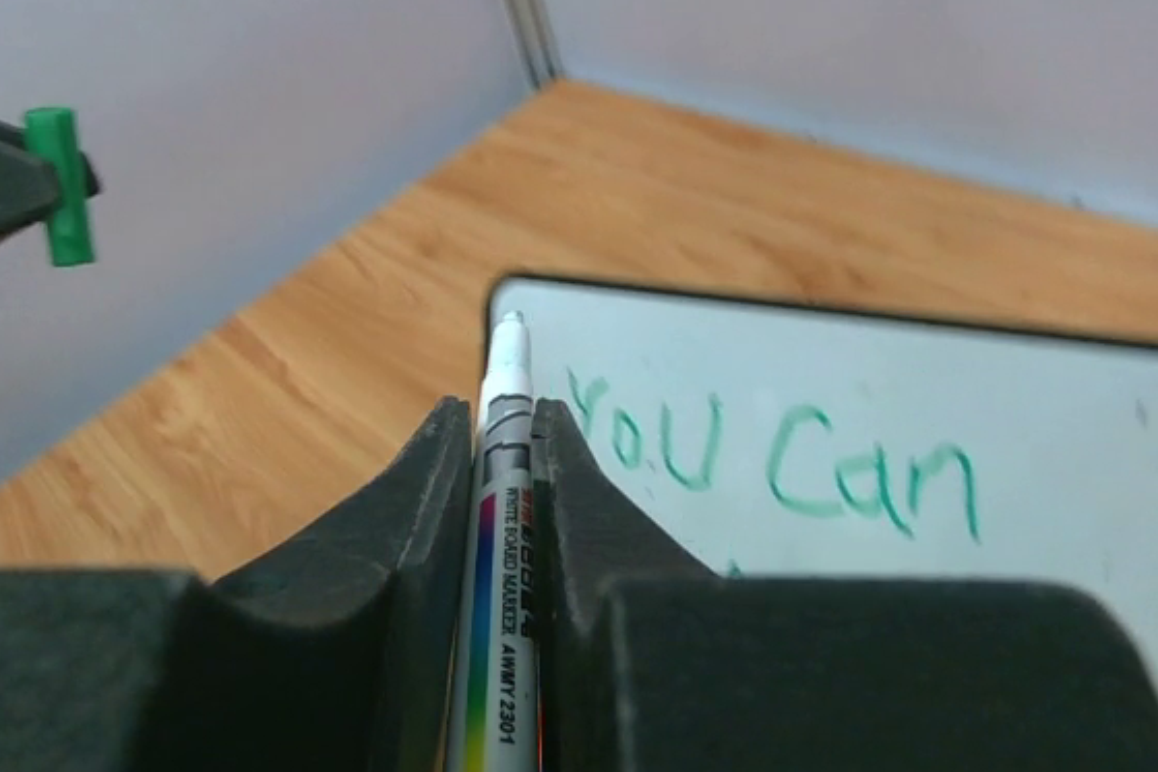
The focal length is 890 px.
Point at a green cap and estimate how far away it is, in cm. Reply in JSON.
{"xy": [54, 145], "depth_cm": 22.1}
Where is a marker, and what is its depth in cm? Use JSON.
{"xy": [493, 729], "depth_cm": 8.9}
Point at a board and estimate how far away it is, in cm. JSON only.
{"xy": [838, 443], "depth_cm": 35.8}
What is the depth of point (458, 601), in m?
0.113
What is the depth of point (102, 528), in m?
0.656
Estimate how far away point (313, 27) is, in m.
0.822
